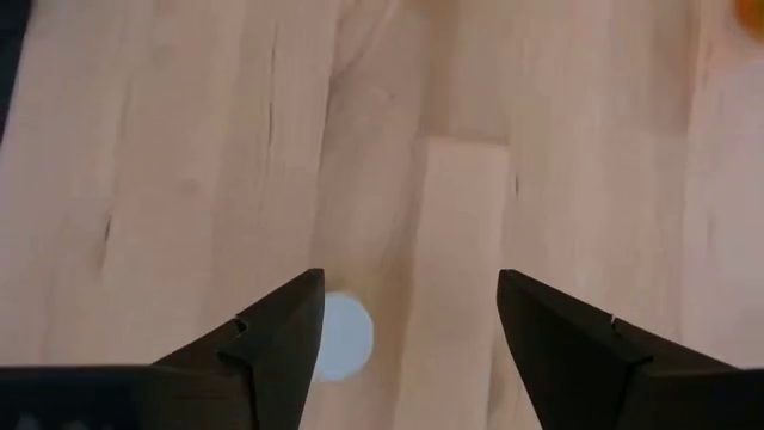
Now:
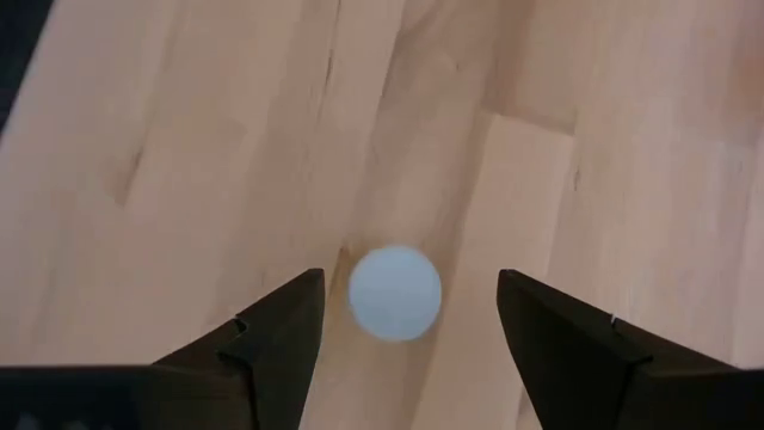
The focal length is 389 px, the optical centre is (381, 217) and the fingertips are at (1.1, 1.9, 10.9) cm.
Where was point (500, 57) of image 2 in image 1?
[430, 83]
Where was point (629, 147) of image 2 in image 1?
[563, 150]
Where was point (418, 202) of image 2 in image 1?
[370, 228]
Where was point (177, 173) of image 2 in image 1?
[145, 235]
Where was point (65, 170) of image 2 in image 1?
[44, 246]
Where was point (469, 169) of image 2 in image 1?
[414, 191]
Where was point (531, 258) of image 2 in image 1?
[483, 263]
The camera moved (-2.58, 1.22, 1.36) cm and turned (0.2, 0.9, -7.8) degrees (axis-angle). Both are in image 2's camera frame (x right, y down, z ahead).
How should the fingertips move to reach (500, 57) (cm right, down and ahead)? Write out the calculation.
Same point in image 1: (430, 83)
Lens distortion: small
Corrected for the turn = (430, 83) rotated by (-0.2, -0.9, 7.8) degrees = (441, 92)
Parallax in x = 441 − 500 = -59 px
Pixels from centre = 441 − 381 = 60 px
Depth = (focal length × move right − pixels from centre × move ahead) ÷ parallax = (389 × (-2.58) − 60 × 1.36) ÷ (-59) = (-1003.62 − 81.6) ÷ (-59) = -1085.22 ÷ (-59) = 18.4 cm
Right of the camera = (x − centre x) × depth ÷ focal length = (500 − 381) × 18.4 ÷ 389 = 5.6 cm
Down from the camera = (y − centre y) × depth ÷ focal length = (57 − 217) × 18.4 ÷ 389 = -7.6 cm
Offset = (right, down, depth) − fingertips = (5.6, -7.6, 18.4) − (1.1, 1.9, 10.9) = (4.5, -9.5, 7.5) cm
Would the fingertips close on that exact spot? no
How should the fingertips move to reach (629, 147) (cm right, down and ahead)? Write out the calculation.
Same point in image 1: (563, 150)
Lens distortion: small
Corrected for the turn = (563, 150) rotated by (-0.2, -0.9, 7.8) degrees = (563, 177)
Parallax in x = 563 − 629 = -66 px
Pixels from centre = 563 − 381 = 182 px
Depth = (focal length × move right − pixels from centre × move ahead) ÷ parallax = (389 × (-2.58) − 182 × 1.36) ÷ (-66) = (-1003.62 − 247.52) ÷ (-66) = -1251.14 ÷ (-66) = 19.0 cm
Right of the camera ≈ 12.3 cm
Down from the camera ≈ -3.4 cm
Offset = (right, down, depth) − fingertips = (12.3, -3.4, 19.0) − (1.1, 1.9, 10.9) = (11.2, -5.3, 8.1) cm
Would the fingertips close on that exact spot? no
